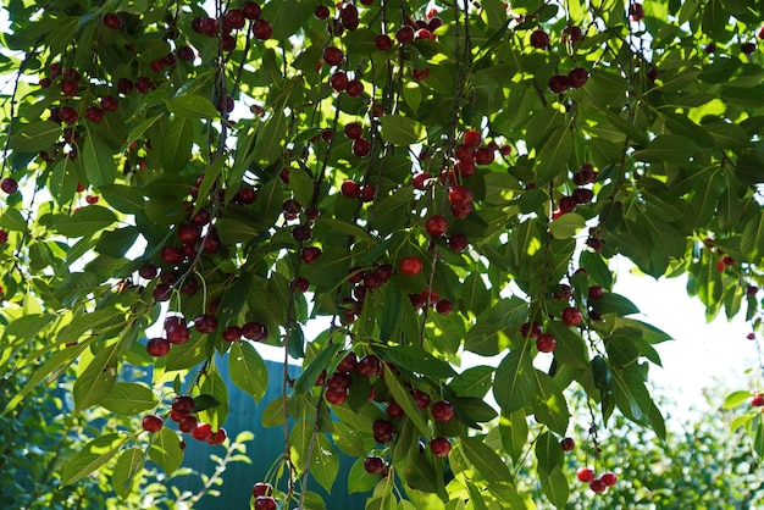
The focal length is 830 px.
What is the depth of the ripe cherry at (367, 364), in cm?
94.8
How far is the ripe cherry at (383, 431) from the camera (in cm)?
102.0
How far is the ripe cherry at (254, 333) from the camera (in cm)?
106.4
